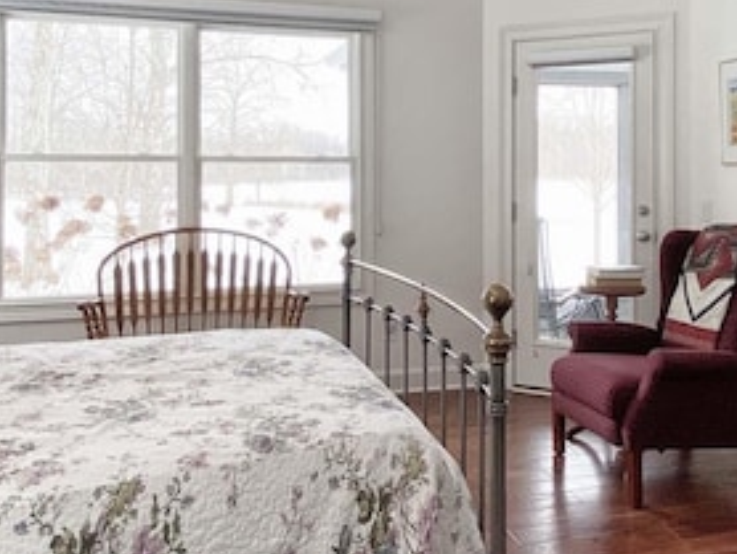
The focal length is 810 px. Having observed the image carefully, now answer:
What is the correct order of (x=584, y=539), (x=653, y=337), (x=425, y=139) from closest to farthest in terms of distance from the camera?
(x=584, y=539) → (x=653, y=337) → (x=425, y=139)

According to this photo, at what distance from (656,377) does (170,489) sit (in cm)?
232

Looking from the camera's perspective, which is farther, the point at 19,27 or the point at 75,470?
the point at 19,27

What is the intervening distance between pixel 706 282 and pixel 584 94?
4.84 feet

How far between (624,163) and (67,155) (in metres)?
3.07

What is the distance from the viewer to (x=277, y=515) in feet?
4.75

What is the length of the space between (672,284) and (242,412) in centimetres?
285

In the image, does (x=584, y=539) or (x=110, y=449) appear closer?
(x=110, y=449)

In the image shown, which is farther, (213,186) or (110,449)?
(213,186)

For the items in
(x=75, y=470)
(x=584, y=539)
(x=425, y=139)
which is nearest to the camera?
(x=75, y=470)

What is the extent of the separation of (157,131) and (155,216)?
0.45 metres

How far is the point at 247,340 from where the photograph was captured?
7.62 ft

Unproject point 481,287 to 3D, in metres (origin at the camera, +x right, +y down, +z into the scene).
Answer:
(0.64, 0.05, 4.77)

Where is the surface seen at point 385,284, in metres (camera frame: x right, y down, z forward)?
(0.09, 0.03, 4.62)

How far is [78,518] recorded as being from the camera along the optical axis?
131 centimetres

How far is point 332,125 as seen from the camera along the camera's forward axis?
4518 millimetres

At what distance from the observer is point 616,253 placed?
4760mm

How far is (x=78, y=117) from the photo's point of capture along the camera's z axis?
4.05m

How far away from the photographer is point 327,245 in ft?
15.0

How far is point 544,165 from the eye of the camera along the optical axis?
15.5 ft

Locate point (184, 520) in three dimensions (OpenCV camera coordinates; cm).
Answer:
(-31, 41, 138)

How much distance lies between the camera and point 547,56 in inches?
181

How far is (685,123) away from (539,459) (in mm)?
1994
